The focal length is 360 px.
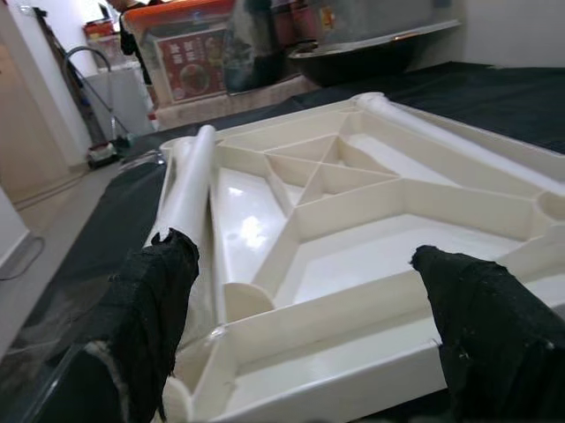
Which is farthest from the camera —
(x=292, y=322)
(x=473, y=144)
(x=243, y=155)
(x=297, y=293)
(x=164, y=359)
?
(x=243, y=155)

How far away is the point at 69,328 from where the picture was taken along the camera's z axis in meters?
0.263

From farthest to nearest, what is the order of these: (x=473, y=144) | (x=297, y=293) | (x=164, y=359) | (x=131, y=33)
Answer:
(x=131, y=33) > (x=473, y=144) > (x=297, y=293) > (x=164, y=359)

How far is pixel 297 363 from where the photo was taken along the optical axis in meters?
0.188

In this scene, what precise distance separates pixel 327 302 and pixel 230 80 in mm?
1020

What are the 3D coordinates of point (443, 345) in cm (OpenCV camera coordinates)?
(3.8, 3.2, 8.8)

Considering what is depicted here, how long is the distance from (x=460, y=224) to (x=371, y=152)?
0.206 metres

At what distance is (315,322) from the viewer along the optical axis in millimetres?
193

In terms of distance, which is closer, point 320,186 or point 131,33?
point 320,186

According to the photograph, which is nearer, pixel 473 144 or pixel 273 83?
pixel 473 144

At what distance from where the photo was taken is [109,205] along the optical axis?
1.548ft

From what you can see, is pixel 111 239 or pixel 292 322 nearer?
pixel 292 322

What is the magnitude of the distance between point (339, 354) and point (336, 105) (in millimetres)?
485

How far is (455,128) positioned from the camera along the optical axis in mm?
403

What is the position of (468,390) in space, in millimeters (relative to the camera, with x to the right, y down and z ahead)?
(39, 38, 77)

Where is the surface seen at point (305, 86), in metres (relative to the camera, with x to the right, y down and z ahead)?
(0.056, -0.384, 1.096)

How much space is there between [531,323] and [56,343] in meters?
0.289

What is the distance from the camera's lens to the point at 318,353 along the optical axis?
7.50 inches

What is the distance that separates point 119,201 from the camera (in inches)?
18.84

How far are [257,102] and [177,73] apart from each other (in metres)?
0.251

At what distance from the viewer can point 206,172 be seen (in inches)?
15.03

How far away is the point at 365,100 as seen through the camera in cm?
54.6

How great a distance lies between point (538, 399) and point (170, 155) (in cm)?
51.8
